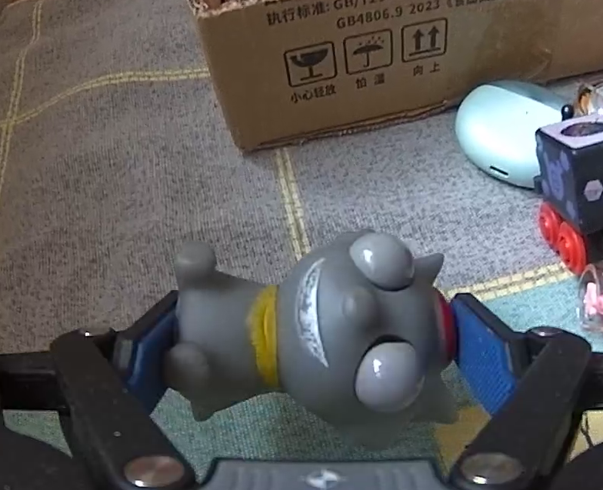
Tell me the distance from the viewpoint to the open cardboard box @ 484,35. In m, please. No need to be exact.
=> 0.21 m
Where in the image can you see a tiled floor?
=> no tiled floor in view
